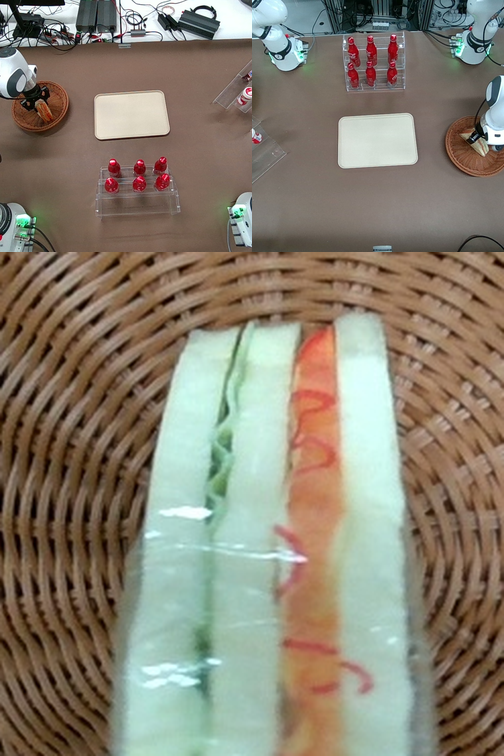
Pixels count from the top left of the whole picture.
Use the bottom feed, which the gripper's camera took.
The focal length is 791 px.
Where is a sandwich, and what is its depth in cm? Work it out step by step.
Position in the image: (265, 734)
Opposite edges: (121, 669), (418, 687)
Size in pixels = √((418 - 121)² + (687 - 669)²) = 298 px
Actual size ≈ 5.5 cm
Distance = focal length × actual size / size in pixels = 791 × 5.5 / 298 = 14.6 cm
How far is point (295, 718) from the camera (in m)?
0.141
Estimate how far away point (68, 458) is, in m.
0.206
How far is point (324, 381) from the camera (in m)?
0.173
